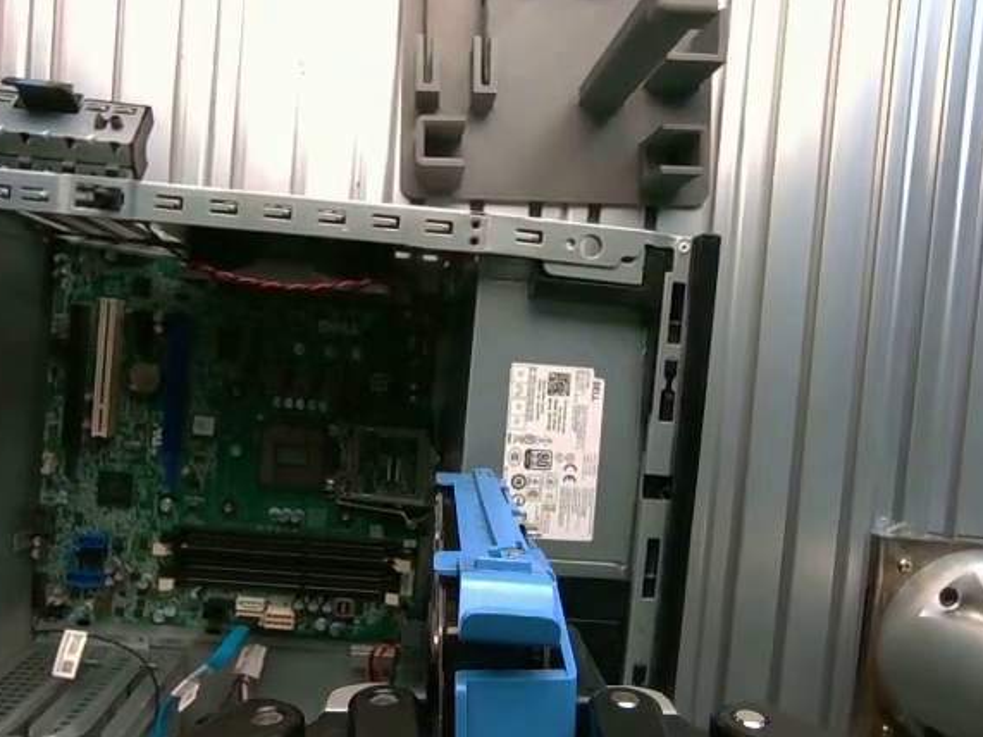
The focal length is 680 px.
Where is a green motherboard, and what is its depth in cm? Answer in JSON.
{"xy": [238, 460], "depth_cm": 43.1}
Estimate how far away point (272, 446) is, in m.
0.432
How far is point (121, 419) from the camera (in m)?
0.426
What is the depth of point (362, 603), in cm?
43.9
